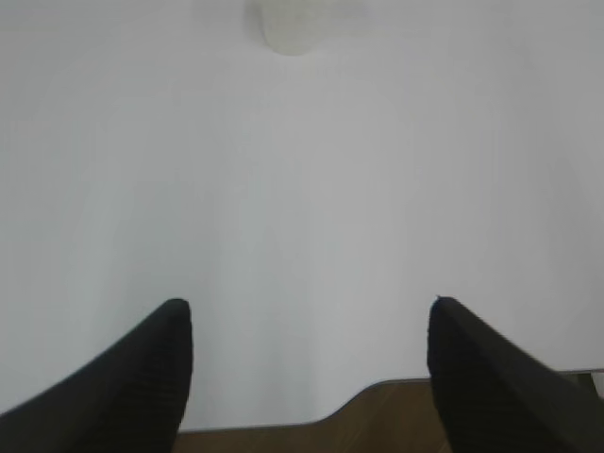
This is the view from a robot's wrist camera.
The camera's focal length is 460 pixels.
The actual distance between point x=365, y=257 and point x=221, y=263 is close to 4.5 inches.
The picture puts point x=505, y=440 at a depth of 3.1 inches.
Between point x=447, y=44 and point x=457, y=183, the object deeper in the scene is point x=447, y=44.
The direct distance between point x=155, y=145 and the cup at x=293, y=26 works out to 6.4 inches.
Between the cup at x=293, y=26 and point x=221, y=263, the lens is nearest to point x=221, y=263.
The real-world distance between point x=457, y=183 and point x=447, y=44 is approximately 6.7 inches.
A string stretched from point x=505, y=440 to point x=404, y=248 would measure 11.7 inches.
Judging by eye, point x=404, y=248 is 14.7 inches from the camera.
